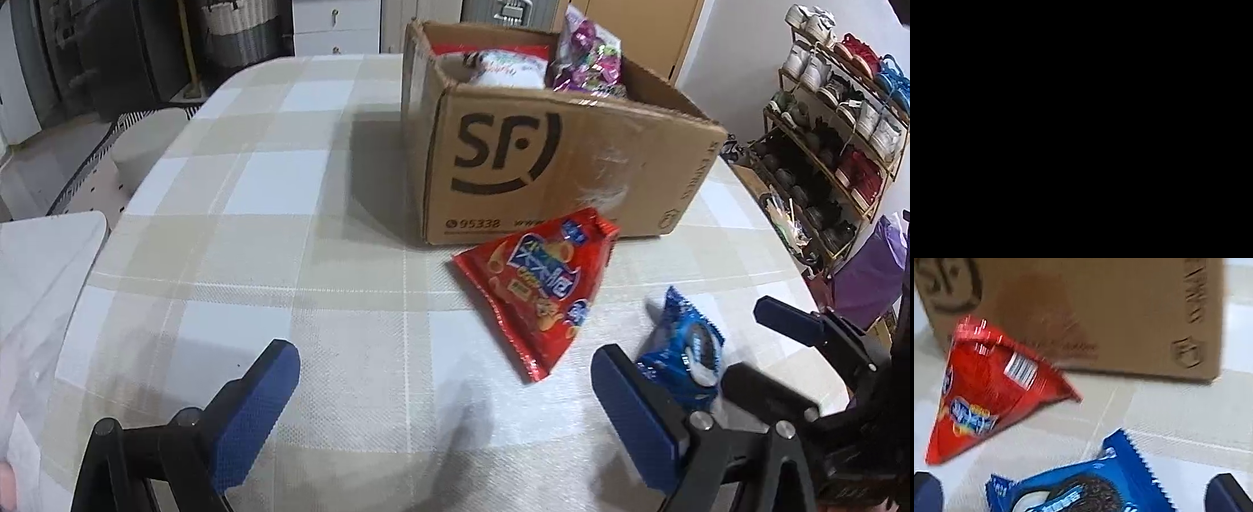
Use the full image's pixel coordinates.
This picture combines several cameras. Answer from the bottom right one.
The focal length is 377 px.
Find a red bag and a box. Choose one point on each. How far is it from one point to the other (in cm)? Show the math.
Red bag: pixel (989, 397), depth ≈ 19.9 cm
Box: pixel (1087, 287), depth ≈ 18.8 cm
Offset across the image ≈ 7.7 cm
Depth offset = 19.9 - 18.8 = 1.1 cm
Straight-line distance = sqrt(offset across the image^2 + depth offset^2) = sqrt(7.7^2 + 1.1^2) = 7.8 cm
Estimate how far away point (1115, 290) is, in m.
0.184
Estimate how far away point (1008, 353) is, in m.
0.200
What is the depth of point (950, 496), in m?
0.197
